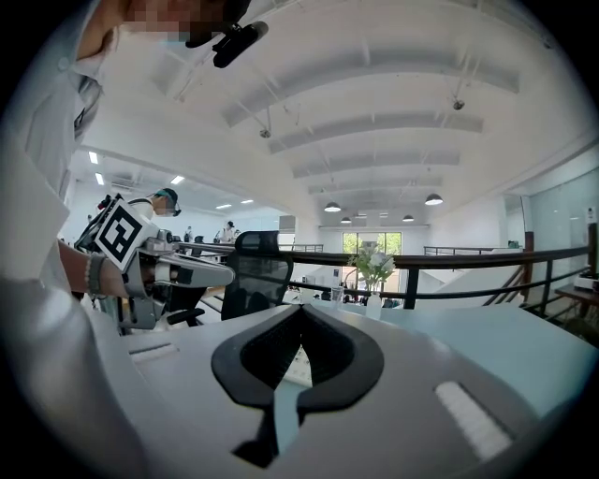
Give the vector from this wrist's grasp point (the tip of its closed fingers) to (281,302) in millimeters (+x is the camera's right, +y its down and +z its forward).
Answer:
(-105, 318, 638)

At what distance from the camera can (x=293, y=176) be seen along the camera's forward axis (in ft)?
15.54

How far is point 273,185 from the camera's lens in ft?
13.59

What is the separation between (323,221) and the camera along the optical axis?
21.280ft

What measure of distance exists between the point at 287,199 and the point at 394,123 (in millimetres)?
3754

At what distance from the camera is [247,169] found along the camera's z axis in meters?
3.29

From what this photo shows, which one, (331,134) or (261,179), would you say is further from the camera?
(261,179)

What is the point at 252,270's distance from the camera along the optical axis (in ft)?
2.86

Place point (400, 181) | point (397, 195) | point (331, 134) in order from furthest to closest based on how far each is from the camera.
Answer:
point (397, 195), point (400, 181), point (331, 134)

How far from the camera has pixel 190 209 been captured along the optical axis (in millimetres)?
4483

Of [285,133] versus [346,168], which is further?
[346,168]

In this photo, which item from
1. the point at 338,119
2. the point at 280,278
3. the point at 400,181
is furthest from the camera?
the point at 400,181

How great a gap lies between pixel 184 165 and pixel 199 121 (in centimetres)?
95.8

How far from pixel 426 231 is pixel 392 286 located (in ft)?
9.84

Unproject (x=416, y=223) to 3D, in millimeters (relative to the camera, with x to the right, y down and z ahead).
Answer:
(4892, -567, 5061)

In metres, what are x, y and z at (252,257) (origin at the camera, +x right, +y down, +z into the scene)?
(-0.324, 0.141, 0.900)

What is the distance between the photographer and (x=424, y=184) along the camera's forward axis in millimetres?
3796

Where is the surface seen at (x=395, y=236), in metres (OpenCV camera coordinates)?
(4.129, -0.008, 5.548)

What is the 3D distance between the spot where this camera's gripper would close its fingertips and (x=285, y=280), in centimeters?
70.5

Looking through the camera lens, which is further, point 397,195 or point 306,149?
point 397,195

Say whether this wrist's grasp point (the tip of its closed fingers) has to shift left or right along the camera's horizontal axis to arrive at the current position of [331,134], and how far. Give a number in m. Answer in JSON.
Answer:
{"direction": "right", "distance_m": 0.716}

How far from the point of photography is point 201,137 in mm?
2130

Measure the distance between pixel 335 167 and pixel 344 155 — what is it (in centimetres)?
50.3

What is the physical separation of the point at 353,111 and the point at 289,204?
336.8 centimetres

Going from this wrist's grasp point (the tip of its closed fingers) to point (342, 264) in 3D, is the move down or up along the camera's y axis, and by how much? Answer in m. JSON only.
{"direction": "down", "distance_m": 0.116}

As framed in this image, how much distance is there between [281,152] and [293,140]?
0.61 m

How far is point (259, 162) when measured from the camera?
3530mm
